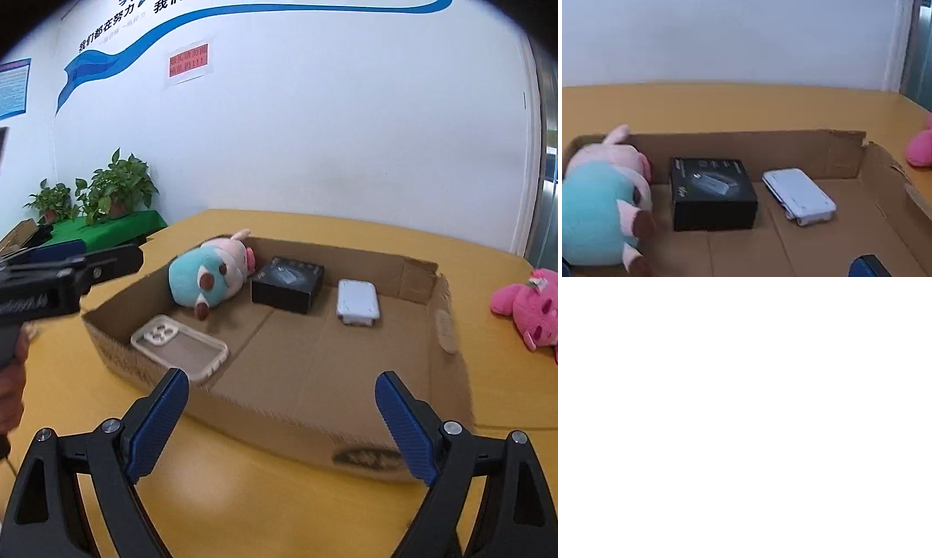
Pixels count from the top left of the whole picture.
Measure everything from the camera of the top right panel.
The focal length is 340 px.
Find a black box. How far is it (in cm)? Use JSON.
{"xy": [712, 193], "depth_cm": 39.7}
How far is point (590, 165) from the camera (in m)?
0.345
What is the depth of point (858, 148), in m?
0.508
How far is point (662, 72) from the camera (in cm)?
96.5
